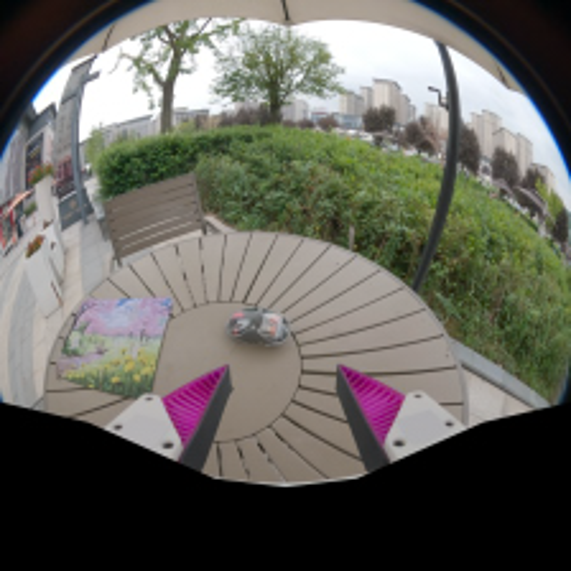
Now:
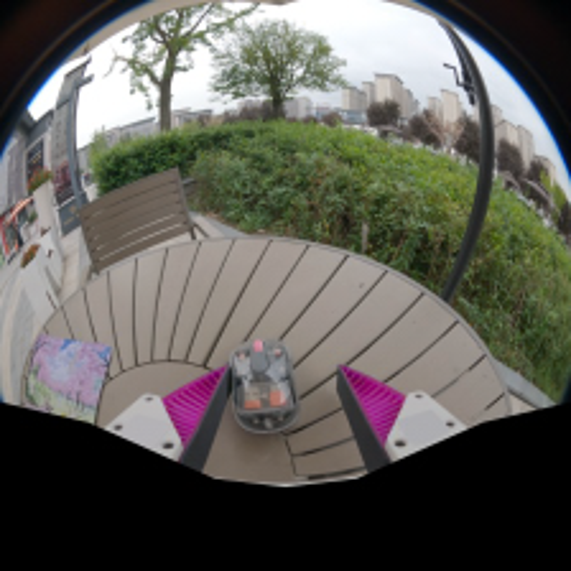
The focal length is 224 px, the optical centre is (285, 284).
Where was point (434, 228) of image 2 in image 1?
[412, 231]
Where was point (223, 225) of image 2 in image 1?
[221, 225]
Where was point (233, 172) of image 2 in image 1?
[233, 176]
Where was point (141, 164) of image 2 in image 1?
[144, 164]
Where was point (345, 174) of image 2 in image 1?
[335, 182]
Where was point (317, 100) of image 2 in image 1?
[314, 104]
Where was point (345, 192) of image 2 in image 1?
[335, 198]
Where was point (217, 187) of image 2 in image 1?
[217, 189]
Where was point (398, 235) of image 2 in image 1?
[381, 237]
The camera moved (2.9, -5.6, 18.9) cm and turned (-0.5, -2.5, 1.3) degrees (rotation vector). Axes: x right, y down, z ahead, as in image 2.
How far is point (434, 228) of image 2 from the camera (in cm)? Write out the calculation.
Match in image 1: (412, 231)
Lens distortion: too large to triangulate
Depth ~ 107.2 cm
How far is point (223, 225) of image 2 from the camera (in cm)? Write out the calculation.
Match in image 1: (221, 225)
Lens distortion: small
With the camera's turn undone = (221, 225) rotated by (0.5, 2.5, -1.3) degrees = (230, 225)
Parallax in x = 230 - 223 = 7 px, too small to triangulate
Depth ~ 229.0 cm
